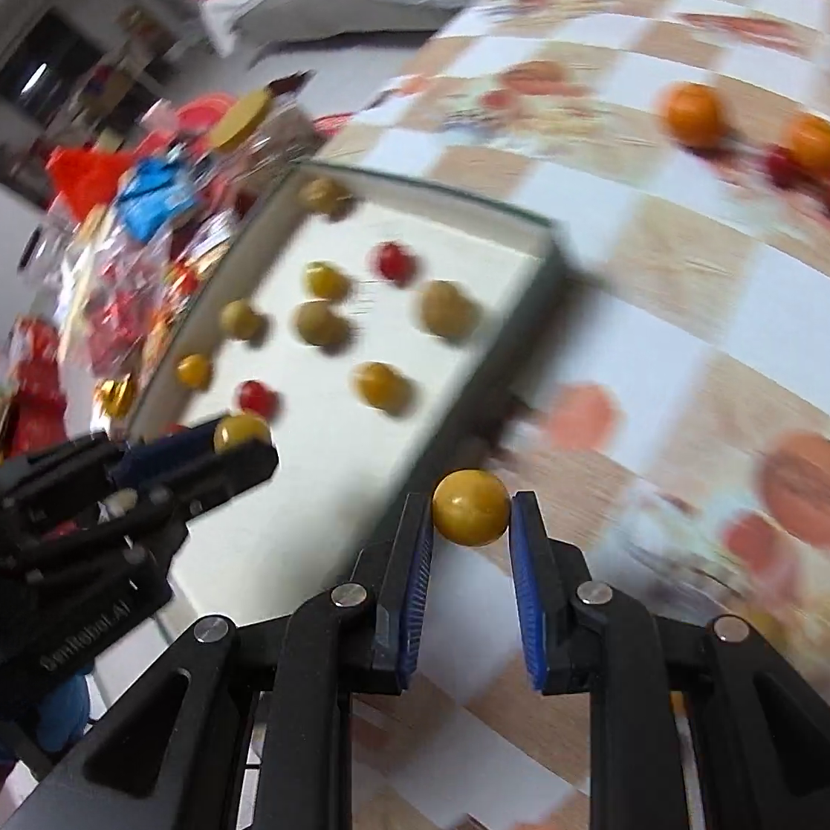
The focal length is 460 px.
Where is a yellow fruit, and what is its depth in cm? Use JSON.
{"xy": [469, 507], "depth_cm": 11.4}
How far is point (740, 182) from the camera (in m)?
0.19
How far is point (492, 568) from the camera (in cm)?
18.1
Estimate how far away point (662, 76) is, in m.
0.23
